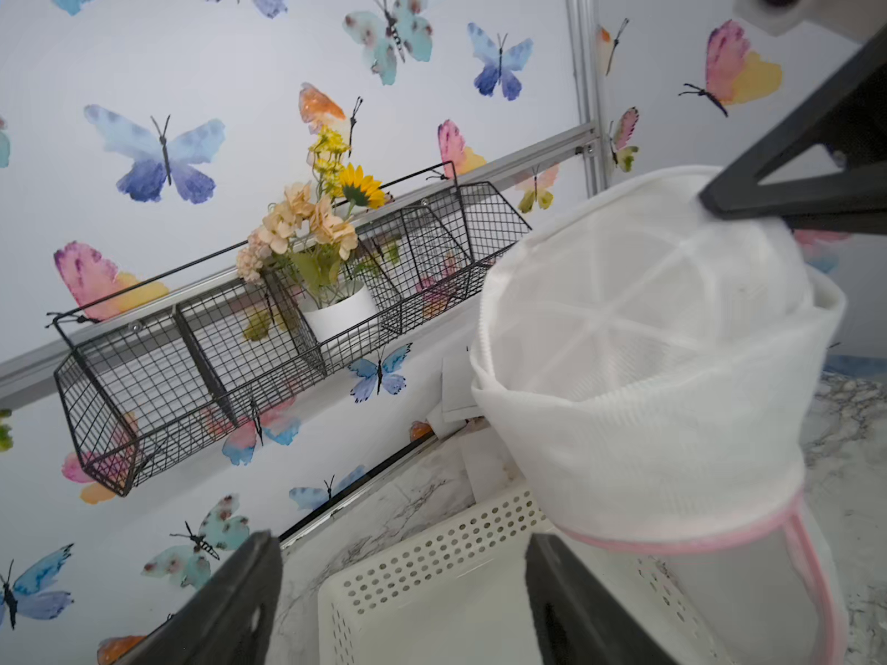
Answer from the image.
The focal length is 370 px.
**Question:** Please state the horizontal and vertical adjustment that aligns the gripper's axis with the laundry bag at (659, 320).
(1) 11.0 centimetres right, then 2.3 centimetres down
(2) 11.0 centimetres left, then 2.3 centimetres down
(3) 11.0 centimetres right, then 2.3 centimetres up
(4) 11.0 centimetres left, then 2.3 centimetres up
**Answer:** (3)

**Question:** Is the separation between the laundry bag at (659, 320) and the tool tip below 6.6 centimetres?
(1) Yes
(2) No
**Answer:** (2)

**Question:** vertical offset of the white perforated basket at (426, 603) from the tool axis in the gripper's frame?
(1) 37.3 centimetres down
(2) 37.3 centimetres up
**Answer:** (1)

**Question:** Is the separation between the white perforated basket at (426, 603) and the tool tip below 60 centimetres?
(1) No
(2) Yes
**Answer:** (2)

